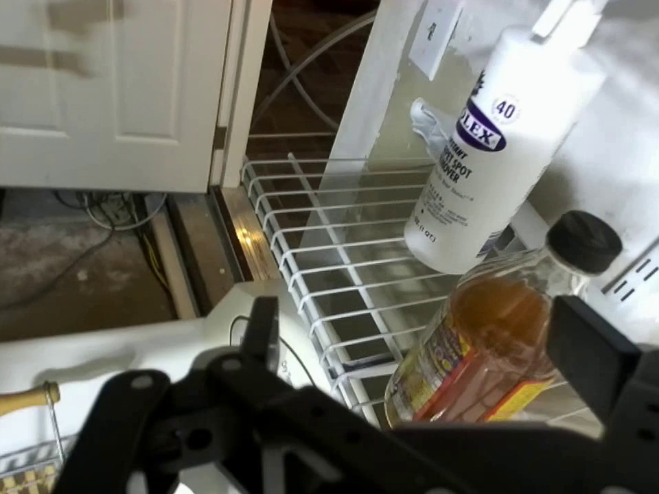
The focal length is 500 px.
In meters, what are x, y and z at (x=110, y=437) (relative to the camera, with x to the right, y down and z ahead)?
(-0.039, 0.034, 0.090)

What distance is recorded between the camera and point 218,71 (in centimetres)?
159.1

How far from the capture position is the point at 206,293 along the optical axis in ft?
5.514

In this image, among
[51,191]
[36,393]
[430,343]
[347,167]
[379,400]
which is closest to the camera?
[430,343]

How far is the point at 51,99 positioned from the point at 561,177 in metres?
1.482

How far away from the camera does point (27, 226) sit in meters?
1.782

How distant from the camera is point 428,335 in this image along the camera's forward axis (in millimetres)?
291

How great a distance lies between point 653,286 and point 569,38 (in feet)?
0.829

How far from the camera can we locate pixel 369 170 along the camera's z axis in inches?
34.57

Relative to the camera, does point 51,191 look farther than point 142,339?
Yes

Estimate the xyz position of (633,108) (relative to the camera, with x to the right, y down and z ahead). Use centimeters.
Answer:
(28.1, -12.8, 47.0)

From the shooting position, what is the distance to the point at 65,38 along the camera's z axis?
1.376m

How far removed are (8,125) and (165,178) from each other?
498mm

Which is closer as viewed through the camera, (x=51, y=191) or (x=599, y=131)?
(x=599, y=131)

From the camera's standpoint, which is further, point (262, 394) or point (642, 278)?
point (642, 278)

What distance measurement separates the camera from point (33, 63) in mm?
1401

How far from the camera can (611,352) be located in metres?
0.128

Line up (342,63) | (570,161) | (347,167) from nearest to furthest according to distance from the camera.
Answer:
(570,161), (347,167), (342,63)

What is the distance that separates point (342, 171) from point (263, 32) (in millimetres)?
831

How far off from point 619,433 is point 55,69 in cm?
167.2

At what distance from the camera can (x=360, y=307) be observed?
418 millimetres

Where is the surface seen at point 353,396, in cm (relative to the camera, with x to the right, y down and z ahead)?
(1.7, 10.5, 35.4)

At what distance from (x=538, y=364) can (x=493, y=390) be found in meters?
0.027
